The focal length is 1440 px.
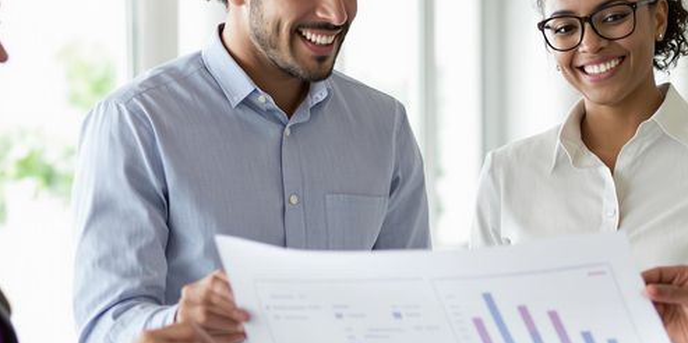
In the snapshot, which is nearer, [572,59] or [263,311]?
[263,311]

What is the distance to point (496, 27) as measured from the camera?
427 inches

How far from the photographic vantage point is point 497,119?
35.7 feet

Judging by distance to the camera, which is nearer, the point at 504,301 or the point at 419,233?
the point at 504,301

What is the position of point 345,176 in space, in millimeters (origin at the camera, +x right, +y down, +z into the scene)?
(3, 8, 2377)

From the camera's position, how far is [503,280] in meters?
1.60

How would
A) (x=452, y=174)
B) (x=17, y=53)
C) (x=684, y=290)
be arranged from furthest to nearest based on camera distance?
(x=452, y=174) → (x=17, y=53) → (x=684, y=290)

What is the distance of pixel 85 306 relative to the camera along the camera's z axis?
2144mm

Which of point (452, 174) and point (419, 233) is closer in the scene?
point (419, 233)

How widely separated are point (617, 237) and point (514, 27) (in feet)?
31.2

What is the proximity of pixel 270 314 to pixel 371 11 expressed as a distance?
6.94 metres

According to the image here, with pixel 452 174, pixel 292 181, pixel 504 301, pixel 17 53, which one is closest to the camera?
pixel 504 301

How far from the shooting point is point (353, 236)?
7.76ft

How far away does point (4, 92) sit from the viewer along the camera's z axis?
5.30 meters

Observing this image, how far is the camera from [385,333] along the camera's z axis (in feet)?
5.56

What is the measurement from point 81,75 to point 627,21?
359cm

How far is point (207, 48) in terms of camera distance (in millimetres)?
2408

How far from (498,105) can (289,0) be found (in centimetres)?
867

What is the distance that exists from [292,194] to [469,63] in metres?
8.30

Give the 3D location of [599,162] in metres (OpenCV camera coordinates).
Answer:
(0.46, -0.02, 2.54)

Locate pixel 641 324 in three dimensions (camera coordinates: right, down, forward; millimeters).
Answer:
(331, 171, 1586)

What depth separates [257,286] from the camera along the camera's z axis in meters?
1.73

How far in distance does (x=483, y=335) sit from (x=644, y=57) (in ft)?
3.37
